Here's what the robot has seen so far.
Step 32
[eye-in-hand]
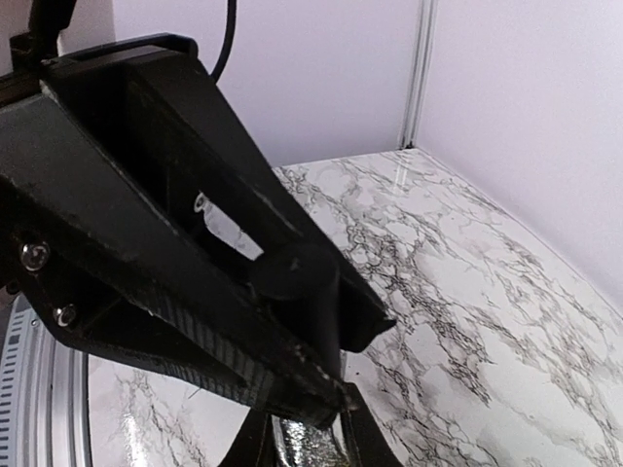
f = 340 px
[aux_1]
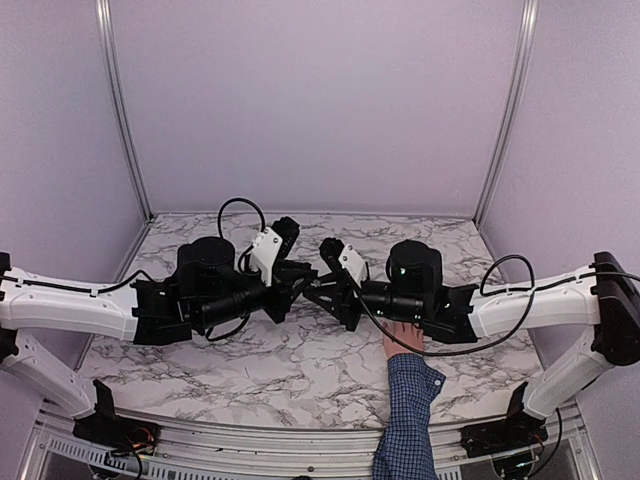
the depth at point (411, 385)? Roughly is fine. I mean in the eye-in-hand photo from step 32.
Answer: 303 millimetres
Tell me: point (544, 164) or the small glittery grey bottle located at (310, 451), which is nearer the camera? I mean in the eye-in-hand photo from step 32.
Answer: the small glittery grey bottle located at (310, 451)
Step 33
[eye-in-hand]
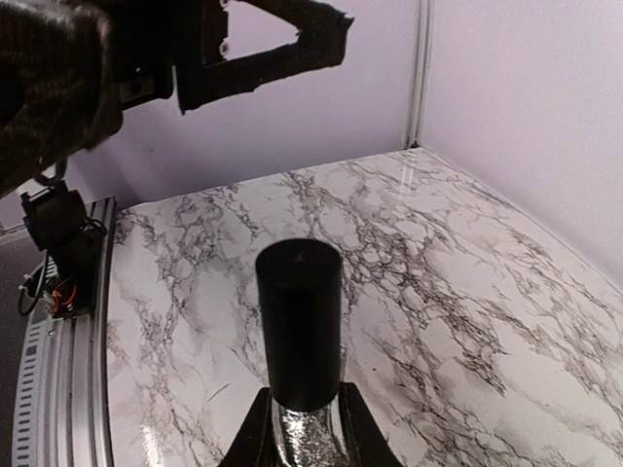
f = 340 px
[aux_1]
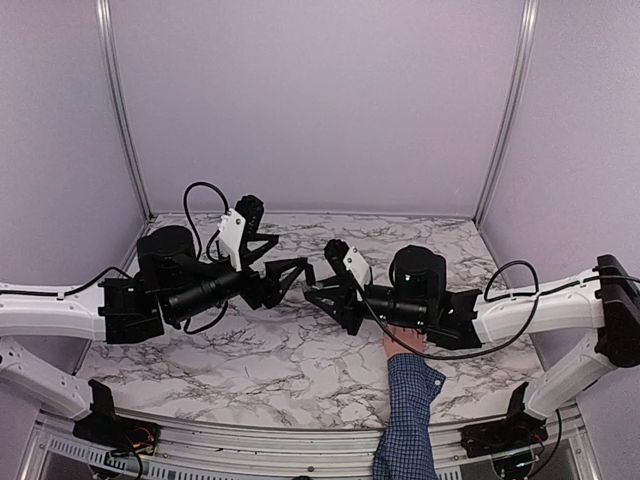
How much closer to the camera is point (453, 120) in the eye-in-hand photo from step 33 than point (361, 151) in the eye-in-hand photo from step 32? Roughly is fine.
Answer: 117 millimetres
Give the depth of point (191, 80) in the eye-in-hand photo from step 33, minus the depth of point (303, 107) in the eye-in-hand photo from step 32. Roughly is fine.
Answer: -562 millimetres
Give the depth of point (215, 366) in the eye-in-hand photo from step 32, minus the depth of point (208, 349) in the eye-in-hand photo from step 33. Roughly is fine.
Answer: -280 millimetres
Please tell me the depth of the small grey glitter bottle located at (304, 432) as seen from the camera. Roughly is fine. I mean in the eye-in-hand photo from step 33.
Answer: 68 millimetres
